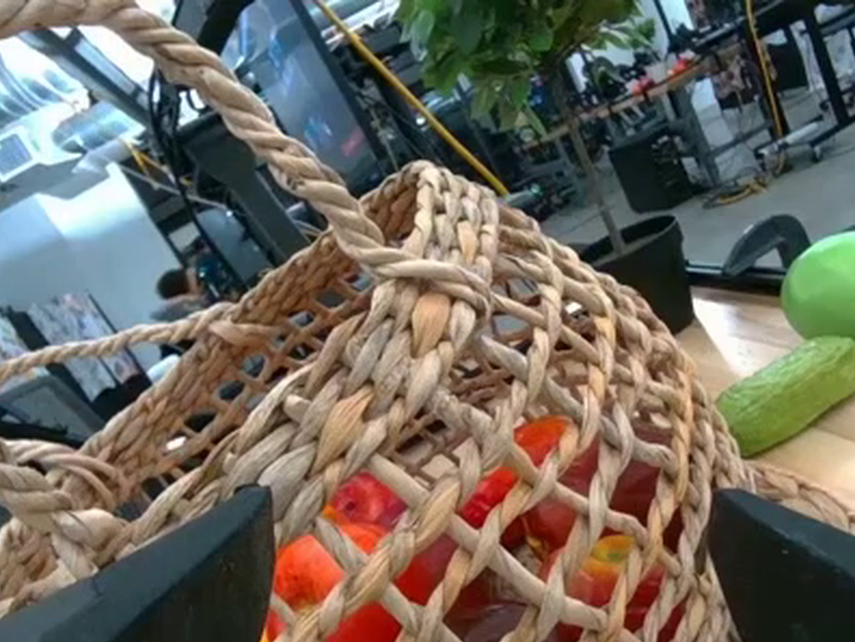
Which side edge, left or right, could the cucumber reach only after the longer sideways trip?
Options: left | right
left
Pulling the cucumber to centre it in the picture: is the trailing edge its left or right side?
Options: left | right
right
